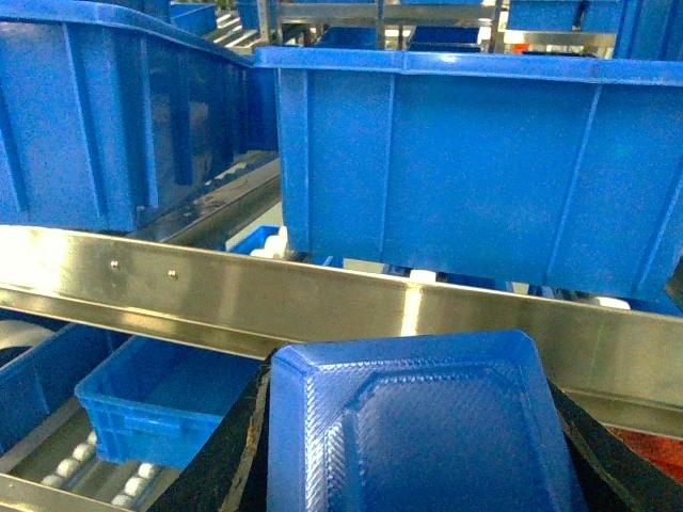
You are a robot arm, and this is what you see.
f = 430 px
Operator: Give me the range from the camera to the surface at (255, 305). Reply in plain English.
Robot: The depth of the surface at (255, 305) is 14.0in.
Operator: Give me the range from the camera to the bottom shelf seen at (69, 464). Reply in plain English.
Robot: The depth of the bottom shelf seen at (69, 464) is 31.2in.
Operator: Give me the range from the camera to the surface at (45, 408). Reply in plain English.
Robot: The depth of the surface at (45, 408) is 32.8in.
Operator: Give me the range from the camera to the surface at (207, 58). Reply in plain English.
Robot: The depth of the surface at (207, 58) is 19.1in.
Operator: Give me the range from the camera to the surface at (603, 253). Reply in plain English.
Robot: The depth of the surface at (603, 253) is 13.2in.
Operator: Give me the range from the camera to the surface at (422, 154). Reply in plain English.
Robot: The depth of the surface at (422, 154) is 13.0in.
